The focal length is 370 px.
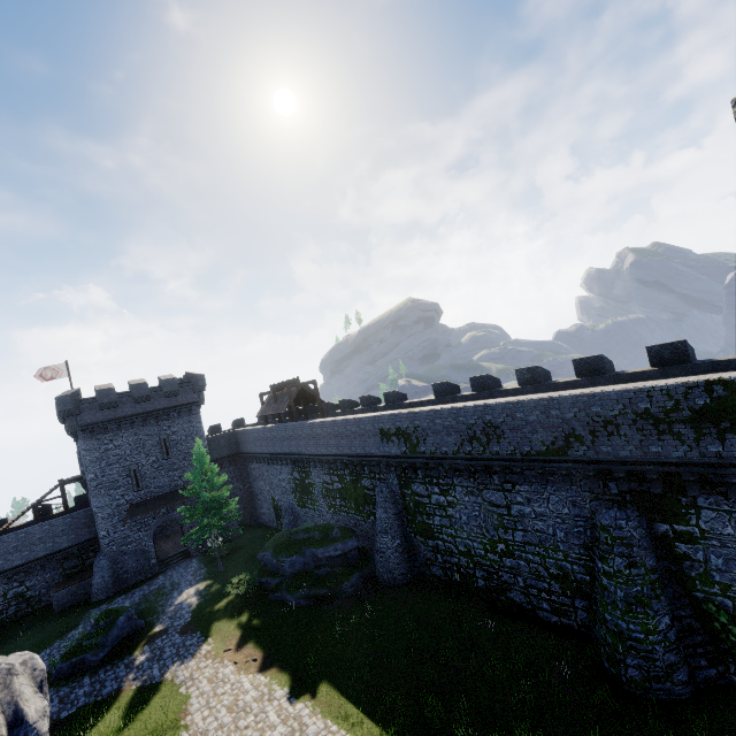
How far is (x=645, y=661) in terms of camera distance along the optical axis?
40.7 feet

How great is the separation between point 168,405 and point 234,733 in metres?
27.4

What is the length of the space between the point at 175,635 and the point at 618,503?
2506 cm

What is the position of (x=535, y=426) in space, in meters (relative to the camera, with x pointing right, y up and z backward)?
(7.03, -2.44, -15.45)

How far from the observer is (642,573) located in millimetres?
12875

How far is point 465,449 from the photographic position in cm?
1831

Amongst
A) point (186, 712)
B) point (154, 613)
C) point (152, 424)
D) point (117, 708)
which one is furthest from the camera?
point (152, 424)

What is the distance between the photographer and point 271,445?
34.9 metres

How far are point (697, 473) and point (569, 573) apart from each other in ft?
23.2

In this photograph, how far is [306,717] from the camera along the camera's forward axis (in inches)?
573

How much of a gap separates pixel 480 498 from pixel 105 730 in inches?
775

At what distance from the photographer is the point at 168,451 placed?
115 ft

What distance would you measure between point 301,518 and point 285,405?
10.5 meters

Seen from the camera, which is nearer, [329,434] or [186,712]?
[186,712]

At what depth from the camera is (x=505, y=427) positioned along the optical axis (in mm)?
16484

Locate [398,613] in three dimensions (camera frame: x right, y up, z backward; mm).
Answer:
(1626, -13104, -19641)

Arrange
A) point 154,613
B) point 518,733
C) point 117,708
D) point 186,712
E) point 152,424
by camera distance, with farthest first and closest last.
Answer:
point 152,424 → point 154,613 → point 117,708 → point 186,712 → point 518,733

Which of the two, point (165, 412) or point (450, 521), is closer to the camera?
point (450, 521)

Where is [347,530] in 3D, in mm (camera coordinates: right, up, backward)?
(-1448, -11711, -26484)

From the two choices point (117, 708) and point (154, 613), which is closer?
point (117, 708)

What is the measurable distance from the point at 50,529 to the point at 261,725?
28447 mm

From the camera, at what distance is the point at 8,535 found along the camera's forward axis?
29859 millimetres

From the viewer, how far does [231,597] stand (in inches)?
982
